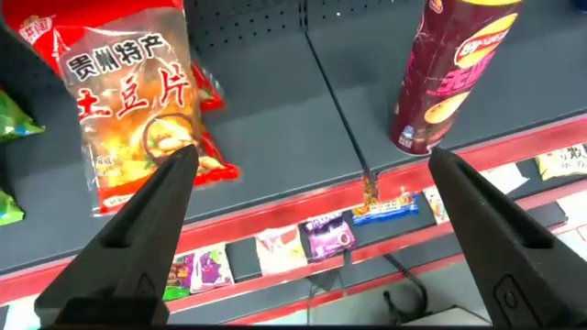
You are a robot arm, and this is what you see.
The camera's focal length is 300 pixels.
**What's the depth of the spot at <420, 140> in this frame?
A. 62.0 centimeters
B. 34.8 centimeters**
B

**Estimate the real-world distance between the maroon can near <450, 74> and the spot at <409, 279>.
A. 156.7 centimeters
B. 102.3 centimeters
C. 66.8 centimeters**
B

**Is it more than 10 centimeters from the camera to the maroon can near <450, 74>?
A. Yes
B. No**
A

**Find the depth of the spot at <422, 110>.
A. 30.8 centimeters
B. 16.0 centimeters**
A

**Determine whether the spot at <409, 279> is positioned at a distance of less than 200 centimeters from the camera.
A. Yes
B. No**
A

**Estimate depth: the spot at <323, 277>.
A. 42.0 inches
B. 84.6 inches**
A

